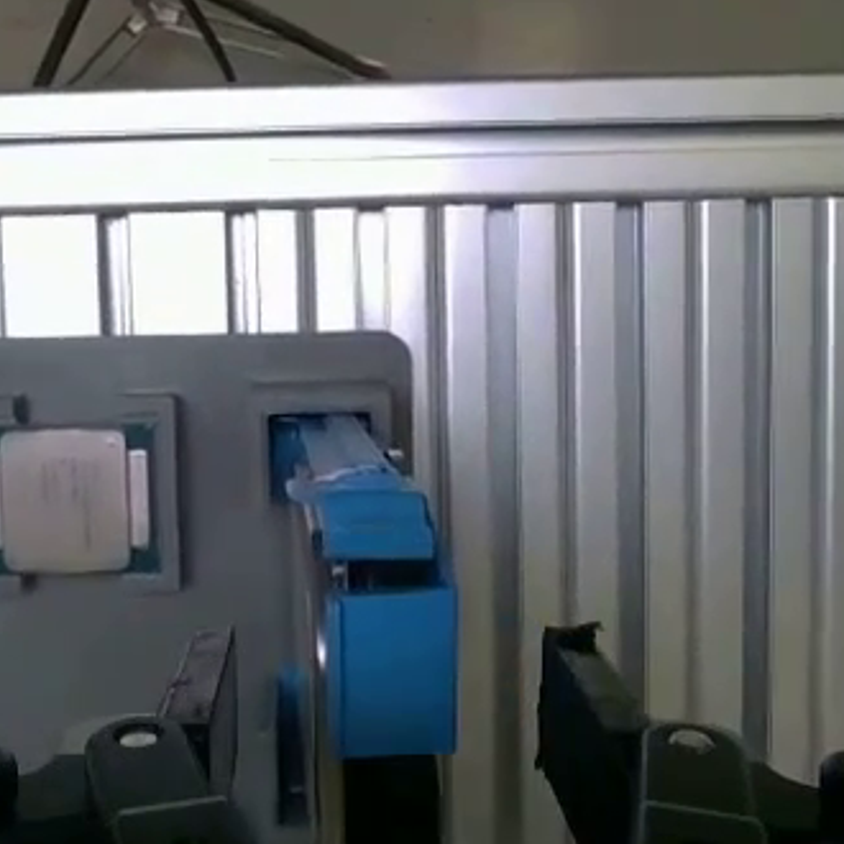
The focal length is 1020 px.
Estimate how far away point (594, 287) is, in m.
0.319
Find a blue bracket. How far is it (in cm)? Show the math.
Position in the image: (392, 602)
Opposite edges: (327, 594), (445, 568)
Size in the image = √((445 - 327)² + (594 - 568)²) = 121 px
Physical size ≈ 2.0 cm
Distance = focal length × physical size / size in the image = 1020 × 2.0 / 121 = 16.9 cm
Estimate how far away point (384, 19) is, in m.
1.136
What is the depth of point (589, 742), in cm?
12.8
